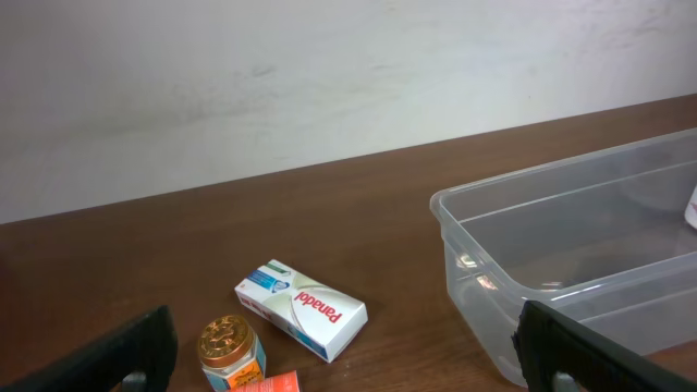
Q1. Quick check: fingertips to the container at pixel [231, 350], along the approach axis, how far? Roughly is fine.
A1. 10 cm.

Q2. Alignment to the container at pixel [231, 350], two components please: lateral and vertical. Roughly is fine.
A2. 8 cm to the left, 13 cm down.

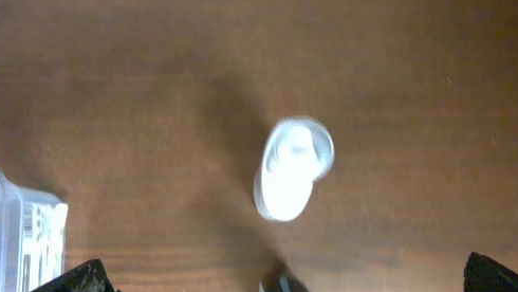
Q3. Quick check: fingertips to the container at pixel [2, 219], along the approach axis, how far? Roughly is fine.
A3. 8 cm.

